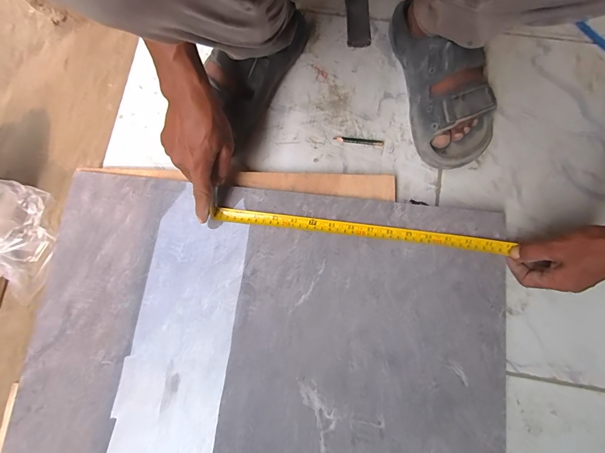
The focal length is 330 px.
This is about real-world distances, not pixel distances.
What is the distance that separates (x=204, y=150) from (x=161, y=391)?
0.300 metres

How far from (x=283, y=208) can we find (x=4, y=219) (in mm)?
432

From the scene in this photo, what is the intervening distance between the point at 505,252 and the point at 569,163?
0.175 metres

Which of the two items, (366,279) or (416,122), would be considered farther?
(416,122)

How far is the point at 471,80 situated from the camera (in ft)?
1.438

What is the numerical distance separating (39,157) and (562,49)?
0.917 metres

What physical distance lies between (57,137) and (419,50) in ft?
2.085

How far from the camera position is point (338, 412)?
39.5cm

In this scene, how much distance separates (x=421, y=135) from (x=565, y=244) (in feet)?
0.710

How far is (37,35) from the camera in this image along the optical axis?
0.866 metres

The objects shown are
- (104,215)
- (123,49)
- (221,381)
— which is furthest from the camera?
(123,49)

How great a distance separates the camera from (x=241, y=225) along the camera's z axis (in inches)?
17.51

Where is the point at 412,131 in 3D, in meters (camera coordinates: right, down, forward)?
(0.161, -0.139, 0.479)

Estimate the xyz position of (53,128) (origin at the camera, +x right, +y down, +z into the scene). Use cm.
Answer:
(-46.6, -18.3, 61.6)

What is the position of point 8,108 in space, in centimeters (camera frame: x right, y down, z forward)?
(-69.1, -27.8, 77.4)

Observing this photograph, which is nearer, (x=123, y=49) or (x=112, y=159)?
(x=112, y=159)

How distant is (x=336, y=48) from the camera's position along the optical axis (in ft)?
1.711

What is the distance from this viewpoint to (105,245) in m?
0.449

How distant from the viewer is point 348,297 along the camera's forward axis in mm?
423

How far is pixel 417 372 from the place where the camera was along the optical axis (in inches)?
15.88

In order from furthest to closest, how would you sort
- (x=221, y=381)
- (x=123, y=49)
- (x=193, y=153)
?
(x=123, y=49) → (x=221, y=381) → (x=193, y=153)

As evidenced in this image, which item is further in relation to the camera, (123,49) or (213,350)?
(123,49)

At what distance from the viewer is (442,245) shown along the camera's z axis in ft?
1.411
